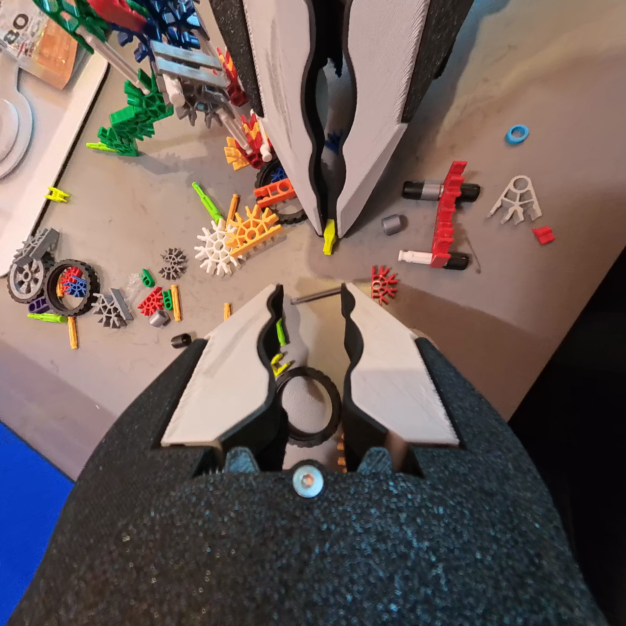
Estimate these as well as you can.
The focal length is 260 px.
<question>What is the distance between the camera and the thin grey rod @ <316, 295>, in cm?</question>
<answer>about 16.2 cm</answer>
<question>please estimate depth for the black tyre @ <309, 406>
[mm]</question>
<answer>about 157 mm</answer>
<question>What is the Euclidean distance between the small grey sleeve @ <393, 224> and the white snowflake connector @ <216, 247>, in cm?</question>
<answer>about 11.4 cm</answer>
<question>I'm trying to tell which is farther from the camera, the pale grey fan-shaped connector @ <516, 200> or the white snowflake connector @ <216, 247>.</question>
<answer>the white snowflake connector</answer>
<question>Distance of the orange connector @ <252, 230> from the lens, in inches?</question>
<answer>about 6.4 in</answer>
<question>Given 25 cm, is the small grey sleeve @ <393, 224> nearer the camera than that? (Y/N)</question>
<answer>Y</answer>
